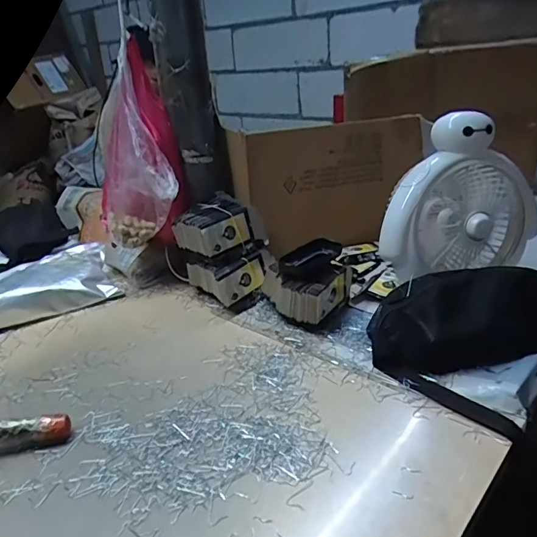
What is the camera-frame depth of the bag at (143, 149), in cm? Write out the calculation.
Edges: (135, 25), (143, 244)
Real size across the view ≈ 36.2 cm
Apparent size = √((143 - 135)² + (244 - 25)²) = 219 px
Focal length ≈ 470 px
Depth = focal length · real size / apparent size = 470 · 36.2 / 219 = 77.7 cm
